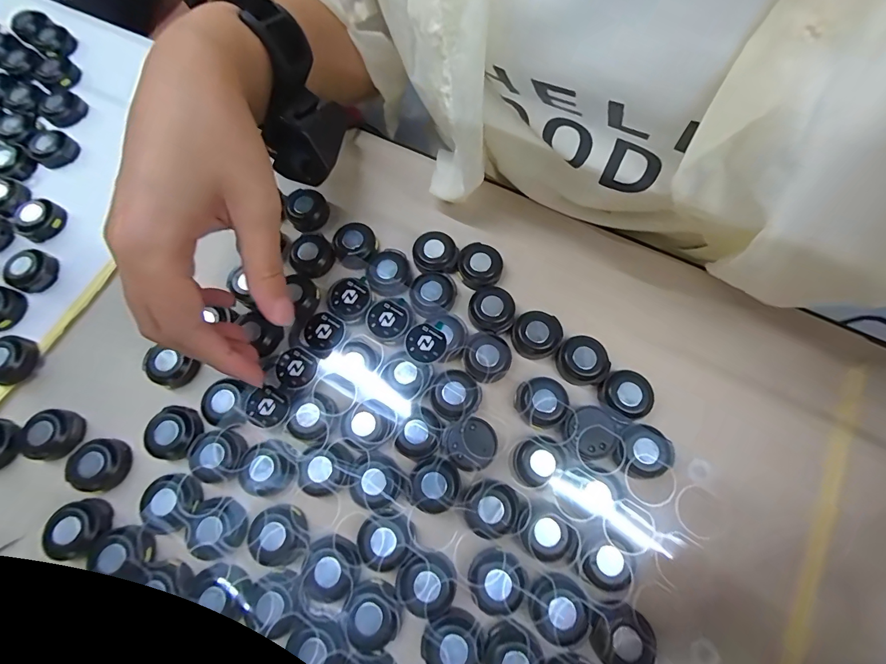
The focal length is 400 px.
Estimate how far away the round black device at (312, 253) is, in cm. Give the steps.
Edge pixels: (288, 256), (335, 256)
Real size ≈ 3.1 cm
Apparent size = 335 - 288 = 47 px
Distance from the camera = focal length · real size / apparent size = 400 · 3.1 / 47 = 26.4 cm
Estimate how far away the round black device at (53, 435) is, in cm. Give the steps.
Edge pixels: (20, 435), (85, 434)
Real size ≈ 3.9 cm
Apparent size = √((85 - 20)² + (435 - 434)²) = 65 px
Distance from the camera = focal length · real size / apparent size = 400 · 3.9 / 65 = 24.0 cm
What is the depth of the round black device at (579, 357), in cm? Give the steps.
Edge pixels: (555, 361), (610, 361)
Real size ≈ 3.3 cm
Apparent size = 610 - 555 = 55 px
Distance from the camera = focal length · real size / apparent size = 400 · 3.3 / 55 = 24.0 cm
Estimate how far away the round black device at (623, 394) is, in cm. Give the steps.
Edge pixels: (598, 394), (654, 395)
Real size ≈ 3.3 cm
Apparent size = √((654 - 598)² + (395 - 394)²) = 56 px
Distance from the camera = focal length · real size / apparent size = 400 · 3.3 / 56 = 23.6 cm
